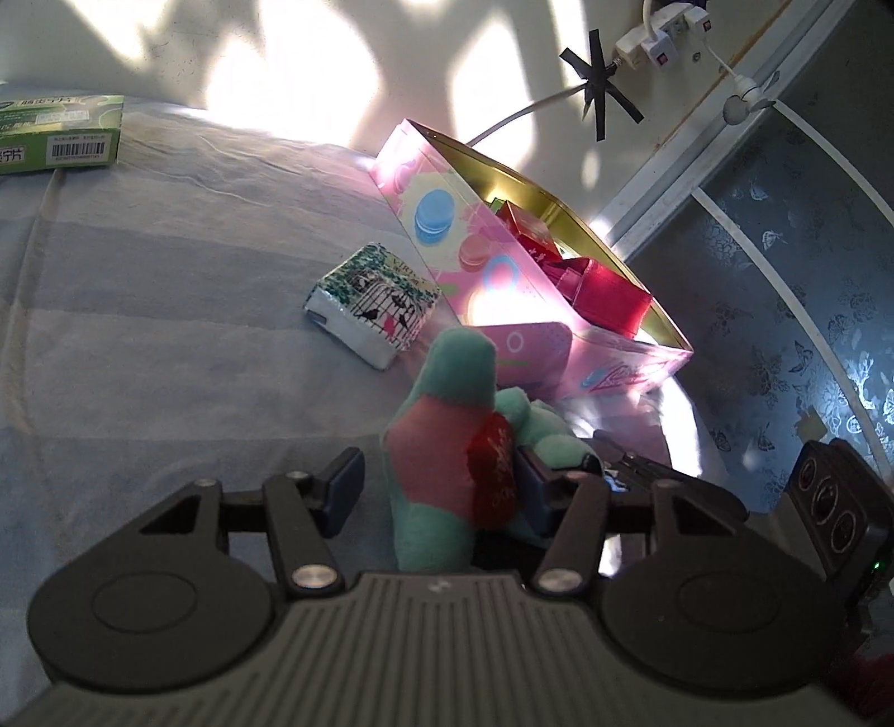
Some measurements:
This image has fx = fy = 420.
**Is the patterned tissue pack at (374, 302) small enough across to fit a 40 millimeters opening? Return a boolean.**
False

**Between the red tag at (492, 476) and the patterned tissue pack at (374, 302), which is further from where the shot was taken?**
patterned tissue pack

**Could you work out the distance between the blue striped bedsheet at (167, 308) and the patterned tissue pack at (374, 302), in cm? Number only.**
10.3

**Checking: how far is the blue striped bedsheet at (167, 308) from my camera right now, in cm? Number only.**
15.7

